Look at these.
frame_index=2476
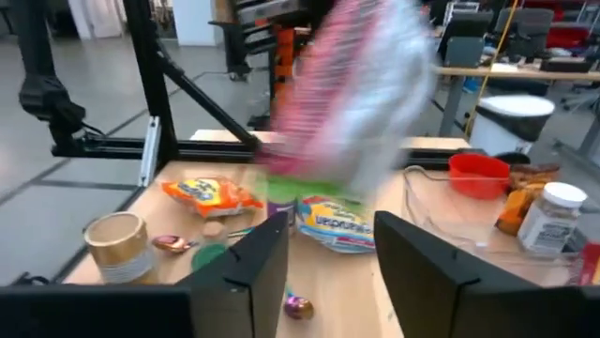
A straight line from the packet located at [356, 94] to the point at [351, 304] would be 32.8 centimetres long.
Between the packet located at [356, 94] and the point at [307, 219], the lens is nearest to the packet located at [356, 94].
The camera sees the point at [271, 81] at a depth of 264.5 centimetres.
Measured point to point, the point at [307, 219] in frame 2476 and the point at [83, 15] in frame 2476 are 624.0 centimetres apart.
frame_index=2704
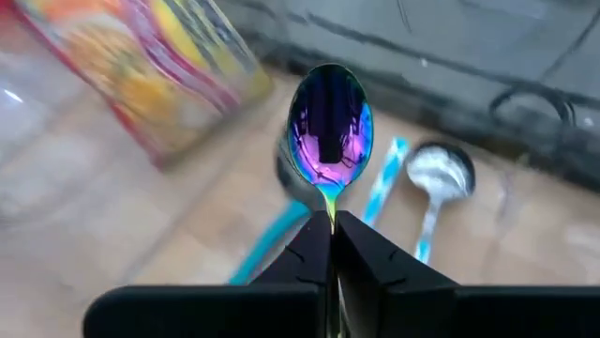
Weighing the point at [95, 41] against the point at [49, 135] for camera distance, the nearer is the point at [95, 41].
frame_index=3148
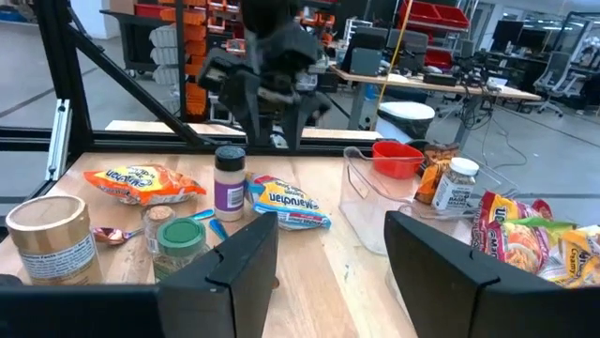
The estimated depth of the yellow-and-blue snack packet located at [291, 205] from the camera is 44.8 centimetres.
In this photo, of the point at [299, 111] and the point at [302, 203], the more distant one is the point at [302, 203].
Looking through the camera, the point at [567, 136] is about 419.0 centimetres away.
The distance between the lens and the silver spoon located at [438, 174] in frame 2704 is 19.2 centimetres.
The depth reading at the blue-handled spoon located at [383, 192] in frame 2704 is 18.9 centimetres.
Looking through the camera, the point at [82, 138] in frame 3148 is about 58.6 centimetres away.
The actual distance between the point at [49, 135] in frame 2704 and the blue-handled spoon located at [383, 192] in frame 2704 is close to 28.9 centimetres.
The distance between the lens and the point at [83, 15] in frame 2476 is 487.0 centimetres.
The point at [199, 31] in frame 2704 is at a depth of 21.1 centimetres.
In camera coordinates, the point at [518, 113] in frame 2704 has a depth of 20.1 centimetres.
